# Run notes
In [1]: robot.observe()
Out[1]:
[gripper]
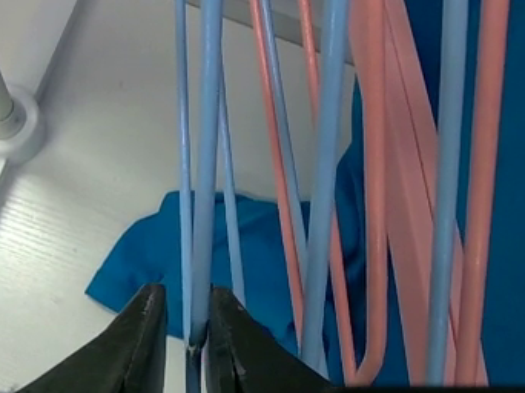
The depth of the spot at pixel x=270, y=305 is 15.5 in.
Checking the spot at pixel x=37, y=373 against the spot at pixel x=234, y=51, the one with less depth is the spot at pixel x=37, y=373.
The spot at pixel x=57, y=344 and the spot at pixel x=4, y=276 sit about 2.5 in from each other.
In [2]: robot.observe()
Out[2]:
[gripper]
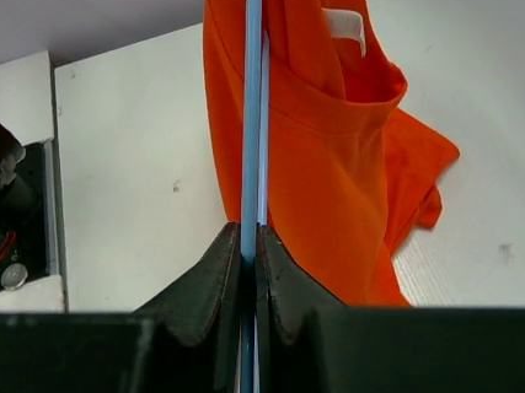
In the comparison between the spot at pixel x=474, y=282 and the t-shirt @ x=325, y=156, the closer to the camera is the t-shirt @ x=325, y=156.
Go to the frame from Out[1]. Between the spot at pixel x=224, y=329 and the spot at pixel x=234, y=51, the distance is 16.8 in.
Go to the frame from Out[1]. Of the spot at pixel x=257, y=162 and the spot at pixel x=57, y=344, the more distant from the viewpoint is the spot at pixel x=257, y=162.
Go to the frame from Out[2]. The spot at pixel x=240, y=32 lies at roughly 7.2 in from the camera.
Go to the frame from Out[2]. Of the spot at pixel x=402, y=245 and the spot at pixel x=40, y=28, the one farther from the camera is the spot at pixel x=40, y=28.
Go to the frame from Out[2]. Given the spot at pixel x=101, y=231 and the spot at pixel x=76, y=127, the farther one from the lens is the spot at pixel x=76, y=127.
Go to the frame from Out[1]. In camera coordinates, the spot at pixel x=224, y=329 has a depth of 4.2 in.
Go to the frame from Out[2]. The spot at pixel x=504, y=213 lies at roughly 20.0 in from the camera.
